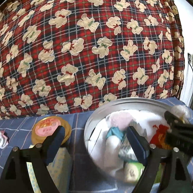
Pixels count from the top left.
In this image, which is closer: the spot at [162, 142] or the yellow tissue pack located at [55, 170]? Use a full sentence.
Answer:
Between the yellow tissue pack located at [55, 170] and the spot at [162, 142], the nearer to the camera turns out to be the yellow tissue pack located at [55, 170].
Determine the distance from the pink lid located at [50, 130] to the yellow tissue pack located at [55, 170]. Measure in m. Use a full sentence.
Answer:
The yellow tissue pack located at [55, 170] lies at a distance from the pink lid located at [50, 130] of about 0.114 metres.
Tell me the distance from the camera to the red bear-print blanket located at [79, 59]. Measure in m. Use a full sentence.
Answer:
The camera sees the red bear-print blanket located at [79, 59] at a depth of 0.284 metres.
Depth estimate for the pink lid located at [50, 130], please. Measure in m. Use a full sentence.
Answer:
Along the camera's viewing axis, the pink lid located at [50, 130] is 0.193 metres out.
Depth of the spot at [135, 53] from the viewer (m)? Use a full sentence.
Answer:
The image puts the spot at [135, 53] at a depth of 0.307 metres.
Give me the depth of the spot at [158, 124]. Measure in m. Use a full sentence.
Answer:
The range from the camera to the spot at [158, 124] is 0.233 metres.
